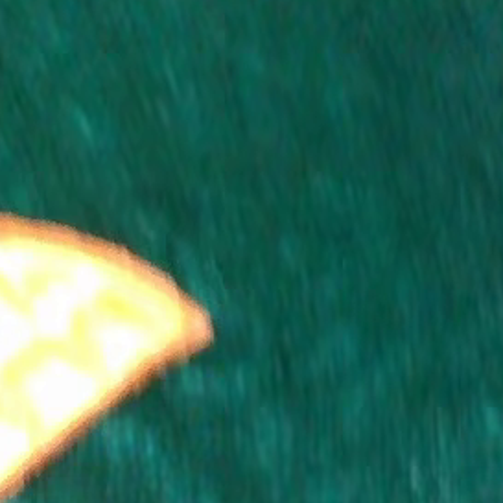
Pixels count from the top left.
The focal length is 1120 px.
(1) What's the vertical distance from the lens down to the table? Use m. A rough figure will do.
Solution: 0.32 m
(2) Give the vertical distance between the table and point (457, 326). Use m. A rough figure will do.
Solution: 0.00 m
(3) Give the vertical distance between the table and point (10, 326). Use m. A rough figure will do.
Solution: 0.02 m
